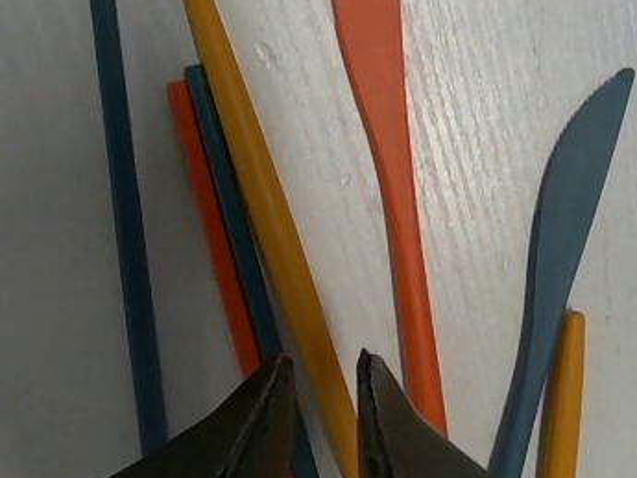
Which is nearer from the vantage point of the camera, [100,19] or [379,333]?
[100,19]

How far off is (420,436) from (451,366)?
0.274 feet

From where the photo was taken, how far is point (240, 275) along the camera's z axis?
0.166 meters

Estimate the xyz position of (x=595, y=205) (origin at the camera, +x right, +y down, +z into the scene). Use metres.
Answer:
(0.066, -0.008, 0.170)

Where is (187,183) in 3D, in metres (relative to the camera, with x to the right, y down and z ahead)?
(-0.028, -0.012, 0.160)

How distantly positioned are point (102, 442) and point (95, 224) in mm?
54

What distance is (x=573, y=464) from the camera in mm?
183

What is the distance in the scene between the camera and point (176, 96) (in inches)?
6.09

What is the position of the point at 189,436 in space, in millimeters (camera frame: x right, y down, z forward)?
(-17, 27, 97)

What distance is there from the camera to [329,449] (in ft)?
0.591

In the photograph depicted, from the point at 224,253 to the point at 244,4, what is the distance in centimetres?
5.3

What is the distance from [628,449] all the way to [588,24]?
0.363 ft

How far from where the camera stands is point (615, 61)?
16.3 centimetres

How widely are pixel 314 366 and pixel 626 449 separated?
90mm

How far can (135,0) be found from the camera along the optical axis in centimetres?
15.1

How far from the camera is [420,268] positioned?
0.554 ft

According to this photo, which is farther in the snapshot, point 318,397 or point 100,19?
point 318,397

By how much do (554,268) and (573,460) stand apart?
53 mm

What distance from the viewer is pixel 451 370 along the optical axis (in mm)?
177

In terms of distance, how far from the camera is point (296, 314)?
0.546ft
